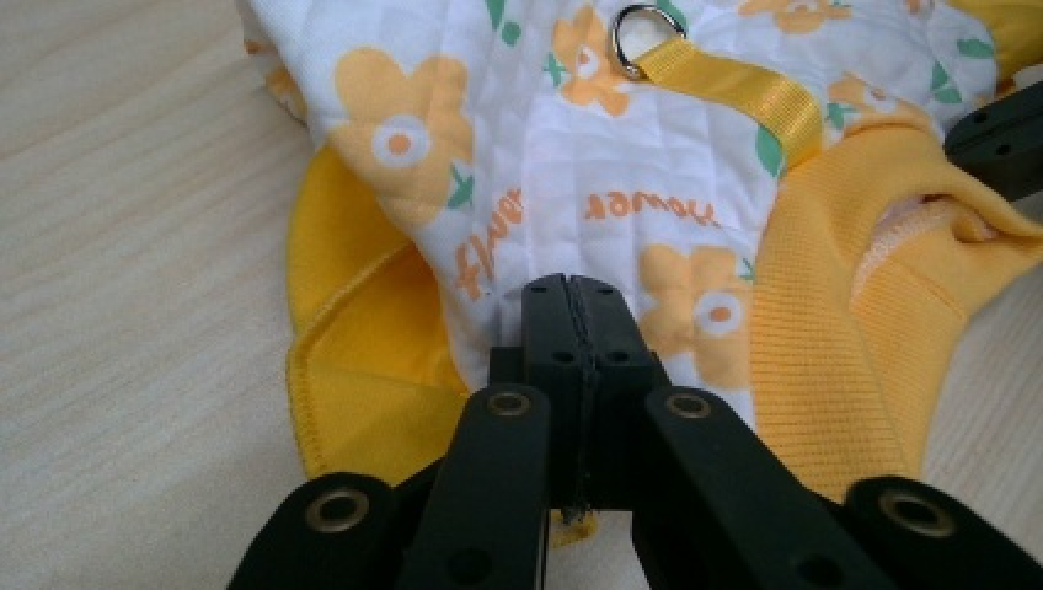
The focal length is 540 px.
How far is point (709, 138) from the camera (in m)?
0.108
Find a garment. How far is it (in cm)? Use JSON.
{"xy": [515, 165], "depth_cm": 10.3}
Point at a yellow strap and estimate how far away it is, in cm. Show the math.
Position in the image: (734, 82)
Edges: (665, 45), (819, 142)
Apparent size = √((819 - 665)² + (142 - 45)²) = 182 px
Physical size ≈ 4.3 cm
Distance = focal length × physical size / apparent size = 540 × 4.3 / 182 = 12.8 cm
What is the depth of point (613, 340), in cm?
8.0
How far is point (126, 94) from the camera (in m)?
0.130
